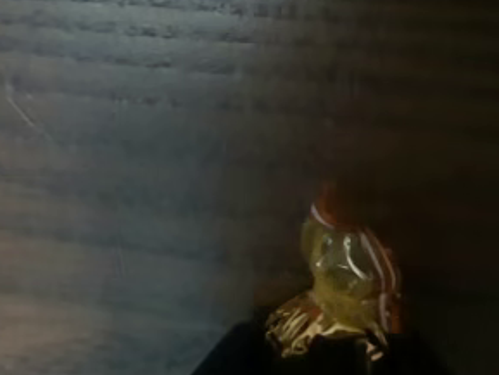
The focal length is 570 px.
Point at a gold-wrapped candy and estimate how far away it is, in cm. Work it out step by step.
Position in the image: (342, 317)
Edges: (273, 311), (386, 342)
Size in the image = √((386 - 273)² + (342 - 311)²) = 117 px
Physical size ≈ 1.9 cm
Depth = focal length · physical size / size in the image = 570 · 1.9 / 117 = 9.3 cm
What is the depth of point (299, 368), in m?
0.085
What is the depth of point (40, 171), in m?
0.092
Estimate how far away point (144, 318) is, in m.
0.099
